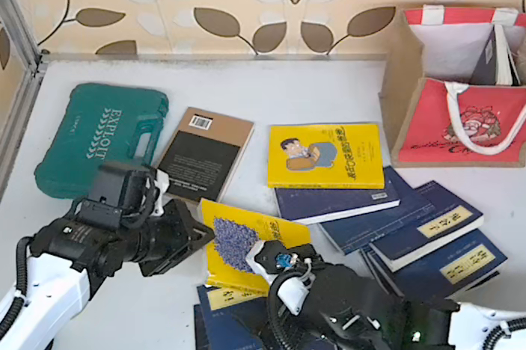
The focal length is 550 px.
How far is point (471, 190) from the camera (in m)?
1.010
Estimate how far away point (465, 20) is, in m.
0.987
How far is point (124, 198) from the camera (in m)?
0.642
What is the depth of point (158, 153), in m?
1.055
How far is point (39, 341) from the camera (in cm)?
49.7
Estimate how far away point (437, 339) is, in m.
0.562
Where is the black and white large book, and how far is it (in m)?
(499, 66), 0.923 m
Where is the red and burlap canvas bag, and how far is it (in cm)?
(470, 86), 86.2 cm
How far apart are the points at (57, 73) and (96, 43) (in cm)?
10.7
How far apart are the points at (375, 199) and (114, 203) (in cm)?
49.4
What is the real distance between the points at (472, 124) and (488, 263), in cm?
23.7
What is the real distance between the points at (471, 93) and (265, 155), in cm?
38.7
